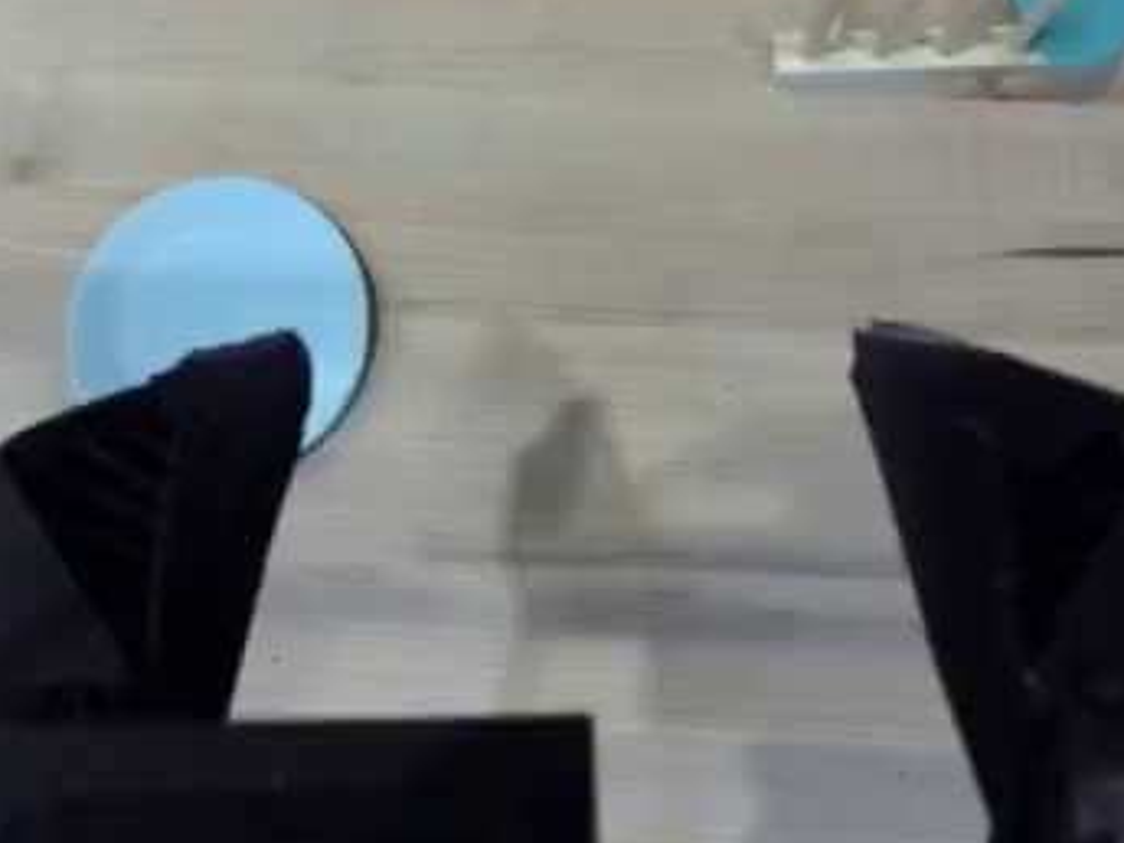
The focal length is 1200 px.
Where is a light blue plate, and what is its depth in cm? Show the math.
Location: (227, 266)
Opposite edges: (83, 271), (370, 334)
Size in the image = sqrt((370 - 83)**2 + (334 - 271)**2) = 294 px
Physical size ~ 11.3 cm
Depth = focal length * physical size / size in the image = 1200 * 11.3 / 294 = 46.1 cm
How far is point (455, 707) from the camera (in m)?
0.425
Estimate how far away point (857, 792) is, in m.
0.414
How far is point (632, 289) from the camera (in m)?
0.448
